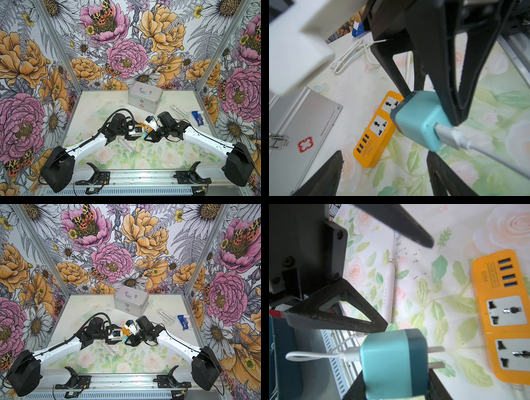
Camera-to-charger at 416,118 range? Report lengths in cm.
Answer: 8.7 centimetres
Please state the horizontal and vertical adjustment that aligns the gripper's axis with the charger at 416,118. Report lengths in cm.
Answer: 2.4 centimetres right and 3.3 centimetres up
